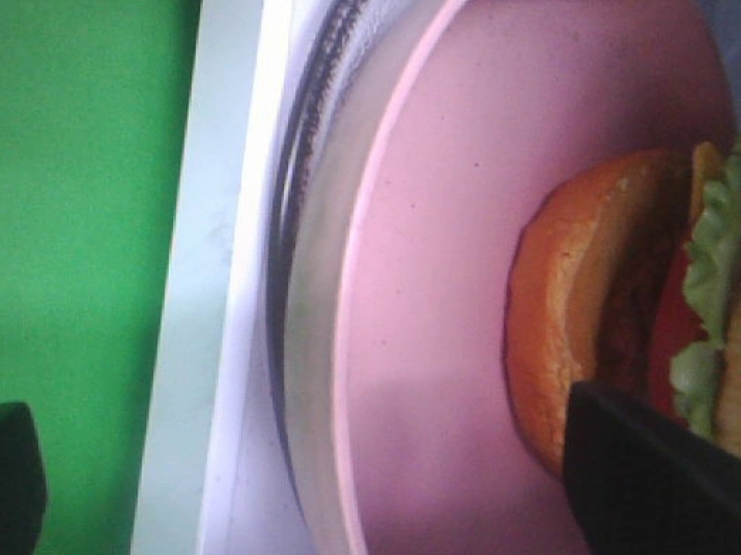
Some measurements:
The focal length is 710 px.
### Camera's-eye view: which sideways move, right or left, would risk hitting the burger at column 628, row 286?
right

### If the image were cropped to keep only x < width / 2, would the part of the pink plate at column 555, row 56 be cut out?
yes

### If grasping right here misses the burger at column 628, row 286, was the gripper too far to the right or left in the camera view?
left

